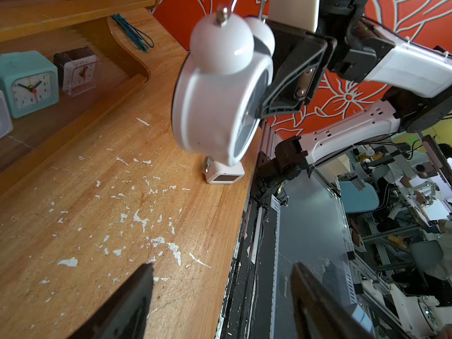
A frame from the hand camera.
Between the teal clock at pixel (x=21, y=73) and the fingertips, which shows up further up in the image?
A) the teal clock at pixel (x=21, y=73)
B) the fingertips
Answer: A) the teal clock at pixel (x=21, y=73)
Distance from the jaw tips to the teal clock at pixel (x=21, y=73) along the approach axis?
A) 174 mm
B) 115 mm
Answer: A) 174 mm
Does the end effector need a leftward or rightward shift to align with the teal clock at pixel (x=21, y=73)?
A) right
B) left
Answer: B) left
